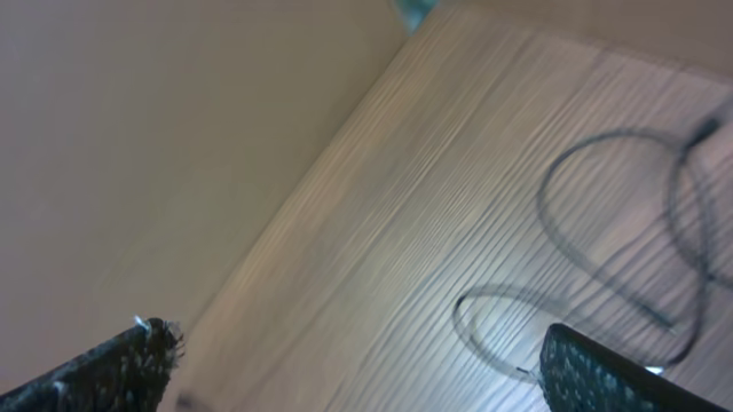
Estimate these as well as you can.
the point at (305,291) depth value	510 millimetres
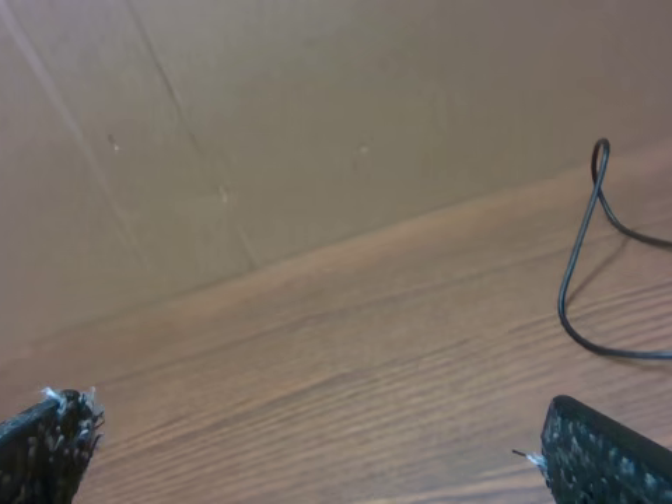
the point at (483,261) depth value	459 millimetres
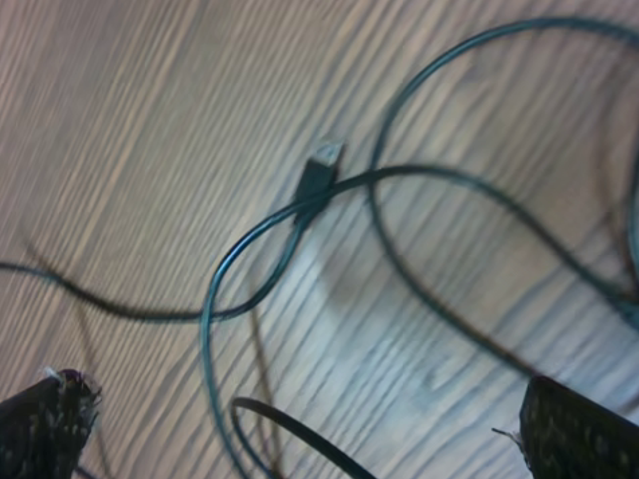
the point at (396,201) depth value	213 millimetres
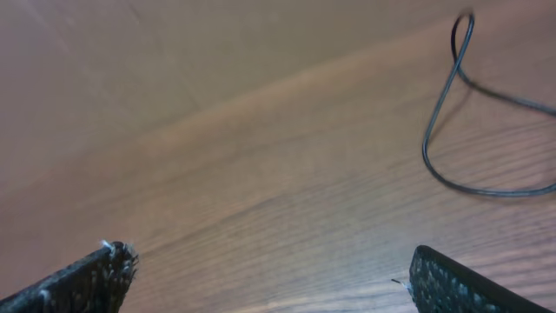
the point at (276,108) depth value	459 millimetres
